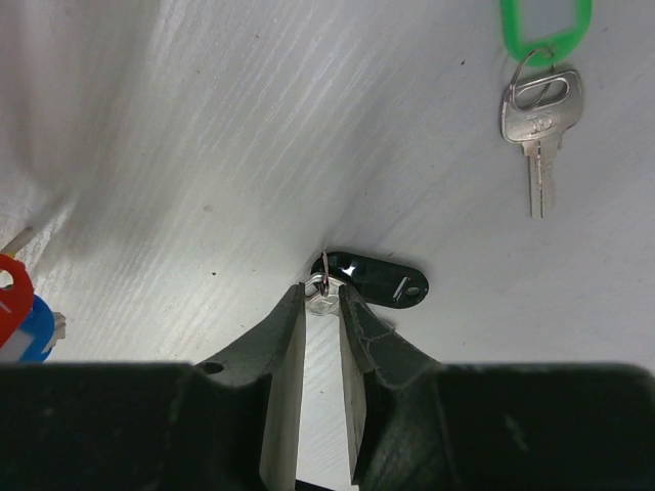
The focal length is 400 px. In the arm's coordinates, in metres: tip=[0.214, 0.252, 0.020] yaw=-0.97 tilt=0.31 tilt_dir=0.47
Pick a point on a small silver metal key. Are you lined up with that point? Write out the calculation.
Small silver metal key: pixel (537, 127)
Going straight down, the gripper lands at: (321, 281)
Gap right in the picture ≈ 0.068 m
Gap up in the picture ≈ 0.059 m
Picture right, in the arm's axes = (cos(yaw), sin(yaw)) = (cos(-0.97), sin(-0.97)) = (0.565, -0.825)
Picture up, in the arm's axes = (-sin(yaw), cos(yaw)) = (0.825, 0.565)
Move = gap right × picture right + gap up × picture up = 0.068 × (0.565, -0.825) + 0.059 × (0.825, 0.565) = (0.087, -0.023) m
Target = tip + move = (0.214, 0.252) + (0.087, -0.023) = (0.301, 0.229) m
Length of the move = √(0.087² + (-0.023)²) = 0.090 m
Lined up (within 0.02 m)? 0.090 ≥ 0.02, so no
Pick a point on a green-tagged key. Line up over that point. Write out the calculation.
Green-tagged key: pixel (535, 25)
Going straight down, the gripper lands at: (321, 281)
Gap right in the picture ≈ 0.059 m
Gap up in the picture ≈ 0.088 m
Picture right, in the arm's axes = (cos(yaw), sin(yaw)) = (cos(-0.97), sin(-0.97)) = (0.565, -0.825)
Picture up, in the arm's axes = (-sin(yaw), cos(yaw)) = (0.825, 0.565)
Move = gap right × picture right + gap up × picture up = 0.059 × (0.565, -0.825) + 0.088 × (0.825, 0.565) = (0.106, 0.001) m
Target = tip + move = (0.214, 0.252) + (0.106, 0.001) = (0.320, 0.253) m
Length of the move = √(0.106² + 0.001²) = 0.106 m
Already lined up (within 0.02 m)? 0.106 ≥ 0.02, so no
